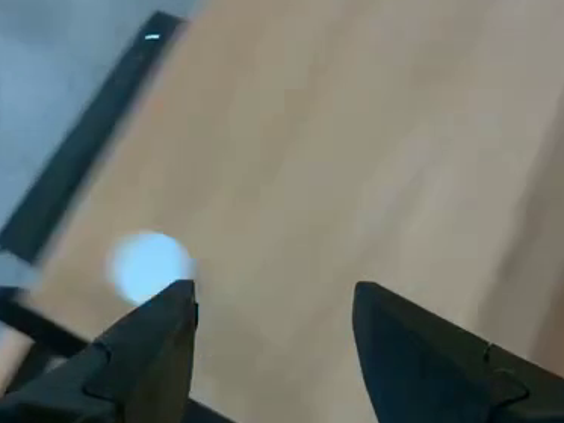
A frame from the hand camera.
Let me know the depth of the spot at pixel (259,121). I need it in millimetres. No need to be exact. 400 millimetres
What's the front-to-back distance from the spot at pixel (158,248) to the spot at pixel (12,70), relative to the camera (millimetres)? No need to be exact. 918 millimetres
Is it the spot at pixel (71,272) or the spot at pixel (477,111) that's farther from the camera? the spot at pixel (477,111)
